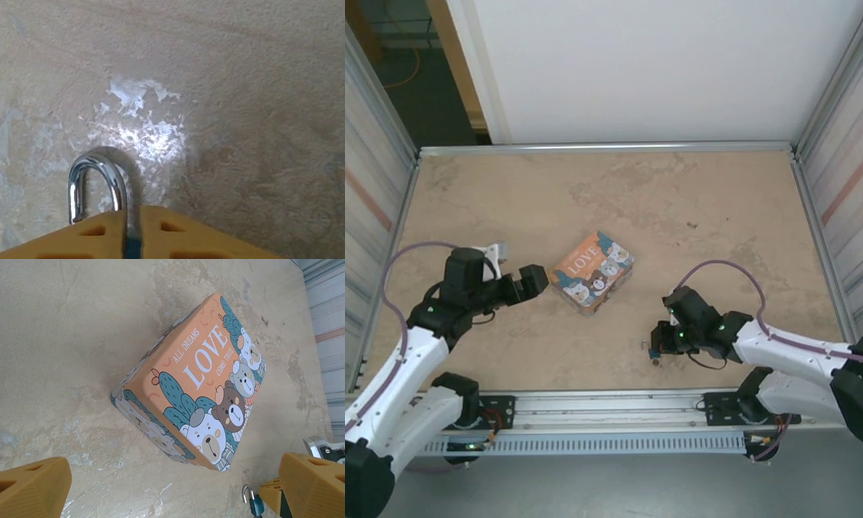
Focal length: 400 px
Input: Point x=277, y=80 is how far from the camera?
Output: 8.7 cm
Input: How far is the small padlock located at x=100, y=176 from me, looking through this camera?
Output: 11.4 cm
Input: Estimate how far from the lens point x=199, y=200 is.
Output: 10.3 cm
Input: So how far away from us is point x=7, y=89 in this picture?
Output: 12.2 cm
